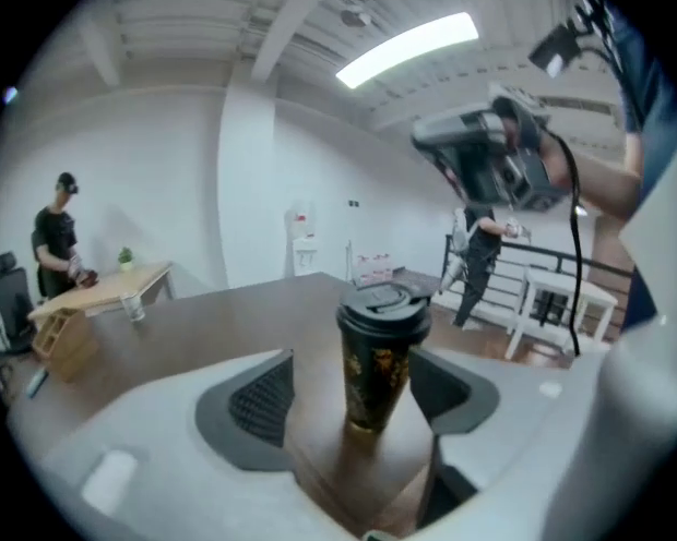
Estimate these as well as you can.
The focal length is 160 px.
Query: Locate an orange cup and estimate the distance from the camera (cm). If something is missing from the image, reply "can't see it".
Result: can't see it
Query: In this picture, how far from the camera is the surface at x=405, y=409? Answer in cm. Answer in a sentence.
Result: That's 20.0 centimeters.
Query: Can the camera see the cup right now?
Result: yep
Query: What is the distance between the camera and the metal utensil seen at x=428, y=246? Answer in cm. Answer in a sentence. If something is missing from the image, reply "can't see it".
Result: can't see it
